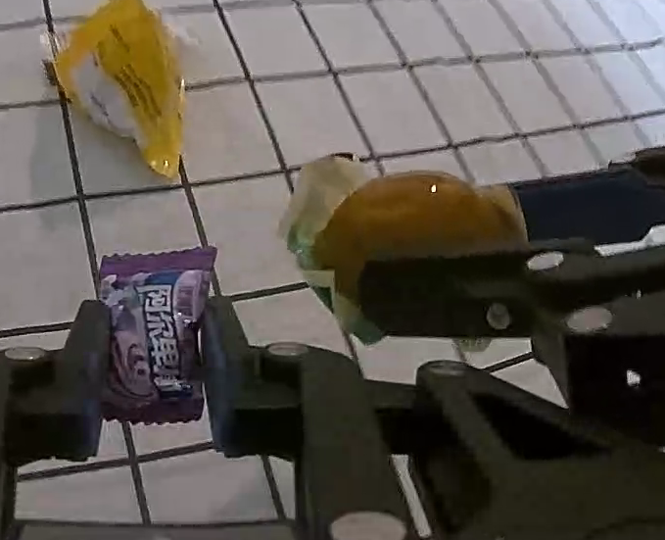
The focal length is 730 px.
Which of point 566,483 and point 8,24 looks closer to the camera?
point 566,483

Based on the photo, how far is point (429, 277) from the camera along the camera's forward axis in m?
0.150

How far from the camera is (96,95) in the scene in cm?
24.5

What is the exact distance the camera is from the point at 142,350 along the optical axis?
13.8 centimetres

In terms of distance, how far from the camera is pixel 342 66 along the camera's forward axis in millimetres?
312

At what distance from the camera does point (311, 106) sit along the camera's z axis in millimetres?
294

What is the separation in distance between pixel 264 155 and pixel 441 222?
0.388ft

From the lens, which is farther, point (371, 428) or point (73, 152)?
point (73, 152)

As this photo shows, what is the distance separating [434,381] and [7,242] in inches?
6.97

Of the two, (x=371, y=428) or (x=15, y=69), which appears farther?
(x=15, y=69)

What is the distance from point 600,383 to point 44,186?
0.201 m

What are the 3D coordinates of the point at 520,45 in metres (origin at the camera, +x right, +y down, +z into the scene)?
(0.100, -0.109, 0.355)

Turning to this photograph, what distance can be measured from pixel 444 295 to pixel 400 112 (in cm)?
17.6

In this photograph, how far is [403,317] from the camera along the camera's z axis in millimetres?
156

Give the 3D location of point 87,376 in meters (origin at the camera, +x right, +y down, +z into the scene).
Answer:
(-0.035, 0.016, 0.103)

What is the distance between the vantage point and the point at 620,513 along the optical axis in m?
0.069

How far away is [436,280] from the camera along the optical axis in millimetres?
148

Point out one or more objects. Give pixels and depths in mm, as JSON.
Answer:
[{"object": "yellow snack bag", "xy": [133, 78], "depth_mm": 239}, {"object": "purple candy packet", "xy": [153, 333], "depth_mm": 139}]
